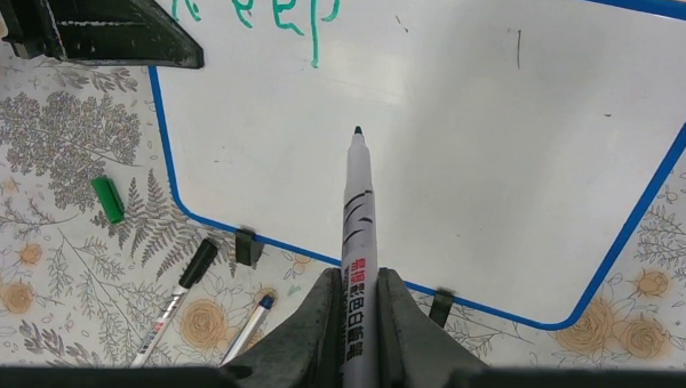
Operator: So which is further, the point at (337, 140) or the marker @ (358, 236)?
Robot: Probably the point at (337, 140).
Operator: Using depth, how far is the point at (69, 339) from the marker @ (358, 236), in inches?
Robot: ~15.0 inches
Operator: What's the z-distance of the point at (69, 339) from the camera, in inches?
Robot: 16.5 inches, roughly.
Operator: Find the depth of the point at (256, 308). Give it in inches.
Robot: Maybe 15.3 inches.
Operator: In this picture, how far from the camera is the point at (350, 341), in inches?
Robot: Its depth is about 4.3 inches.
Operator: If I drew a straight line from the point at (337, 140) to the point at (651, 258), how long would it be, in inches?
Robot: Close to 9.5 inches.
